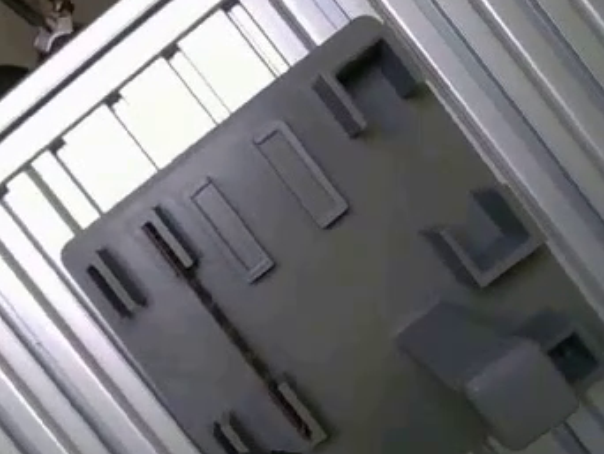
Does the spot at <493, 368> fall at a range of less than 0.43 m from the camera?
yes
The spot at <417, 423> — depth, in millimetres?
approx. 374 mm
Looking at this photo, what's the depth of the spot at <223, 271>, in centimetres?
approx. 36.2 cm
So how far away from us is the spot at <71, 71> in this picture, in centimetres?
approx. 36.2 cm
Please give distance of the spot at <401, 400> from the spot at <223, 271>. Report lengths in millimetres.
approx. 116 mm
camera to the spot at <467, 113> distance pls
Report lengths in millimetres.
approx. 380 mm
